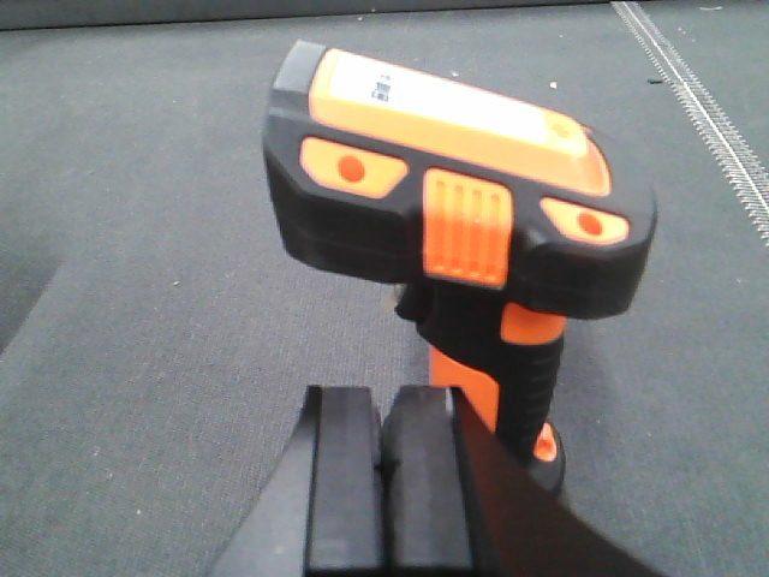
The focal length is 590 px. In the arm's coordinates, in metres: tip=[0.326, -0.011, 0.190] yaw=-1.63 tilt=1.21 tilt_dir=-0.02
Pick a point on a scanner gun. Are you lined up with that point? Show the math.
Scanner gun: at (464, 182)
Spot straight below the gripper: (386, 419)
Gap right in the image ≈ 0.019 m
Gap up in the image ≈ 0.048 m
Image right, in the arm's axes = (cos(yaw), sin(yaw)) = (cos(-1.63), sin(-1.63)) = (-0.059, -0.998)
Image up, in the arm's axes = (-sin(yaw), cos(yaw)) = (0.998, -0.059)
Move = gap right × image right + gap up × image up = 0.019 × (-0.059, -0.998) + 0.048 × (0.998, -0.059) = (0.047, -0.022) m
New position = tip + move = (0.326, -0.011) + (0.047, -0.022) = (0.373, -0.033) m
Distance to move = √(0.047² + (-0.022)²) = 0.052 m
Lined up (within 0.02 m)? 0.052 ≥ 0.02, so no
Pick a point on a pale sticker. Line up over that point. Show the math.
Pale sticker: at (433, 101)
Spot straight below the gripper: (386, 419)
Gap right in the image ≈ 0.014 m
Gap up in the image ≈ 0.072 m
Image right, in the arm's axes = (cos(yaw), sin(yaw)) = (cos(-1.63), sin(-1.63)) = (-0.059, -0.998)
Image up, in the arm's axes = (-sin(yaw), cos(yaw)) = (0.998, -0.059)
Move = gap right × image right + gap up × image up = 0.014 × (-0.059, -0.998) + 0.072 × (0.998, -0.059) = (0.071, -0.018) m
New position = tip + move = (0.326, -0.011) + (0.071, -0.018) = (0.397, -0.029) m
Distance to move = √(0.071² + (-0.018)²) = 0.073 m
Lined up to begin with (within 0.02 m)? 0.073 ≥ 0.02, so no
